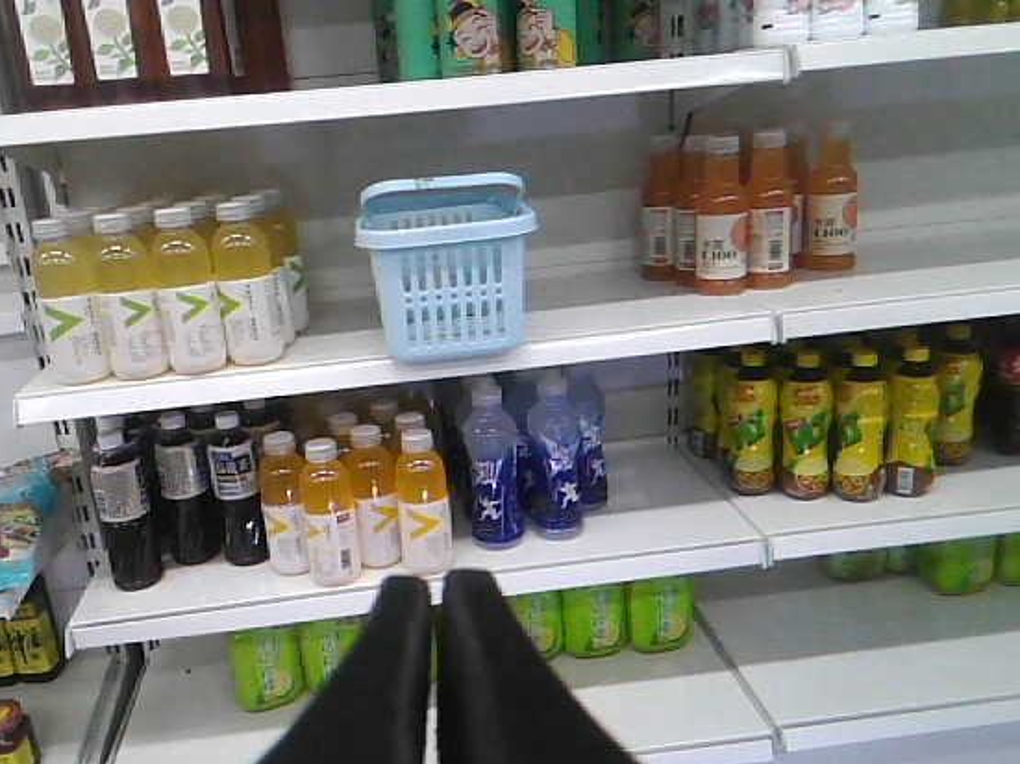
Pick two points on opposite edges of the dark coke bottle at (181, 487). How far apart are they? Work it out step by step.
Actual size ≈ 6.5 cm
Endpoints: (161, 492), (210, 481)
Size in pixels = √((210 − 161)² + (492 − 481)²) = 50 px
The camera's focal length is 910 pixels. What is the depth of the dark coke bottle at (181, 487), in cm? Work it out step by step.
Distance = focal length × actual size ÷ size in pixels = 910 × 6.5 ÷ 50 = 118.3 cm
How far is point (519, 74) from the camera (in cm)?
95.9
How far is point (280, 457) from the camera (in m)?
1.150
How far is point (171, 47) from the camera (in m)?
0.972
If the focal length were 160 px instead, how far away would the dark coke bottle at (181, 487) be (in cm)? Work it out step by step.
Distance = focal length × actual size ÷ size in pixels = 160 × 6.5 ÷ 50 = 20.8 cm
